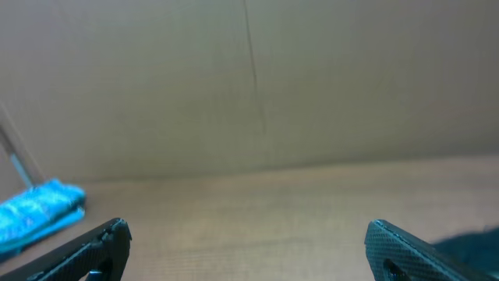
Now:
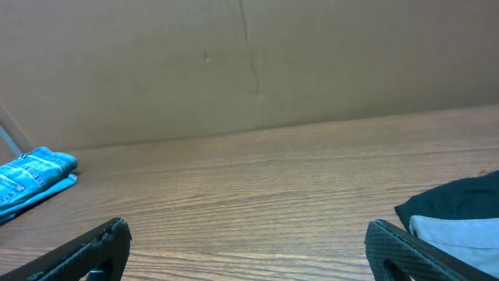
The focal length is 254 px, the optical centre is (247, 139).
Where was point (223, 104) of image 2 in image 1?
[230, 145]
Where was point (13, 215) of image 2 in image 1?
[19, 251]
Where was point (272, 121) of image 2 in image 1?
[277, 162]
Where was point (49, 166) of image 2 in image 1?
[59, 200]
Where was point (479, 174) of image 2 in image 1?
[483, 229]
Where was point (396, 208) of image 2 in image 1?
hidden
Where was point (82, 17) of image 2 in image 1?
[105, 63]
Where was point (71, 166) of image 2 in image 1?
[80, 200]
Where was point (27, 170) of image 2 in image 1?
[38, 203]
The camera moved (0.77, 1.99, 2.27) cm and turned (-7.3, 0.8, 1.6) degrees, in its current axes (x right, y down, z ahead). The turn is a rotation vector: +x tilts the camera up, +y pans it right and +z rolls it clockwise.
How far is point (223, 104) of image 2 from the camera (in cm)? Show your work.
Same point in image 1: (230, 145)
Lens distortion: small
With the camera's turn undone = (230, 145) rotated by (7.3, -0.8, -1.6) degrees = (226, 113)
Parallax in y = 113 − 104 = 9 px, too small to triangulate
Depth by eye ≈ 63.1 cm
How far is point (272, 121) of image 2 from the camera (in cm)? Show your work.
Same point in image 1: (277, 162)
Lens distortion: small
With the camera's turn undone = (277, 162) rotated by (7.3, -0.8, -1.6) degrees = (273, 129)
Parallax in y = 129 − 121 = 8 px, too small to triangulate
Depth by eye ≈ 63.6 cm
